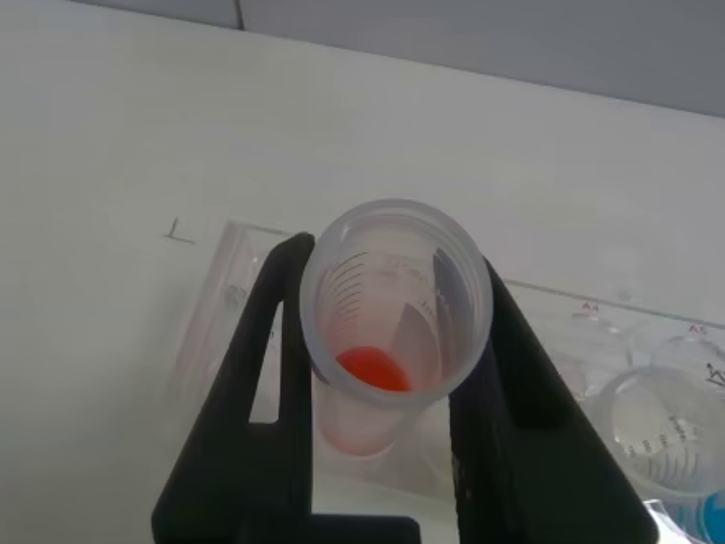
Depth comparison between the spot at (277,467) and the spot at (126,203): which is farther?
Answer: The spot at (126,203)
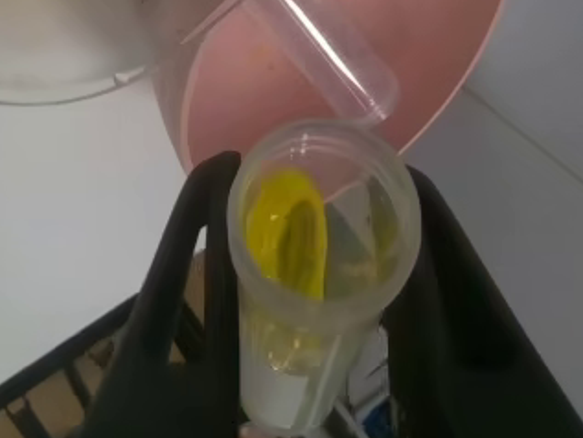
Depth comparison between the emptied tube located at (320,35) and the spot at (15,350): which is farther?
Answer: The spot at (15,350)
